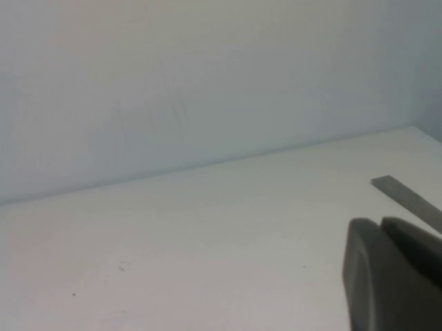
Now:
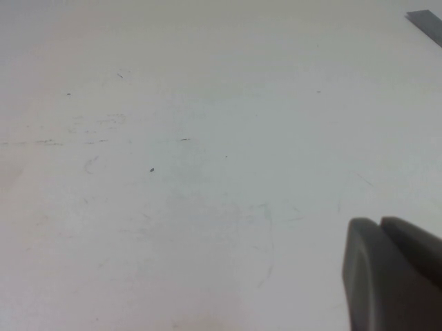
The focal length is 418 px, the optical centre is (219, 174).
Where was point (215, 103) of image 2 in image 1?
[203, 290]
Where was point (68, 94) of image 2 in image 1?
[66, 298]
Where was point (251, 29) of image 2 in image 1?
[230, 213]
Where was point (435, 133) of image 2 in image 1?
hidden
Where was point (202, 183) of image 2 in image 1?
out of view
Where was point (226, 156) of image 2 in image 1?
out of view
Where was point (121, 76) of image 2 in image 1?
[116, 273]
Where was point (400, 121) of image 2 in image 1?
hidden
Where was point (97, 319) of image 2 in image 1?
out of view
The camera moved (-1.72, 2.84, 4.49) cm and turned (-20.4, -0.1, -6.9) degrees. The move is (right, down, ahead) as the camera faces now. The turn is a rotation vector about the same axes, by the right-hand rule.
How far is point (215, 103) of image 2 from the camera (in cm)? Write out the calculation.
Same point in image 1: (203, 290)
Lens distortion: small
Corrected for the turn = (203, 290) rotated by (20.4, 0.1, 6.9) degrees = (200, 136)
Disparity in y = 136 − 103 = 33 px
Pixels from centre = 136 − 174 = -38 px
Depth = (focal length × move down − pixels from centre × move ahead) ÷ disparity = (418 × 2.84 − (-38) × 4.49) ÷ 33 = (1187.12 − (-170.62)) ÷ 33 = 1357.74 ÷ 33 = 41.1 cm
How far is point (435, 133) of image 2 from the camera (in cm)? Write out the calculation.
Same point in image 1: hidden, so can't triangulate
Depth by eye ≈ 34.7 cm
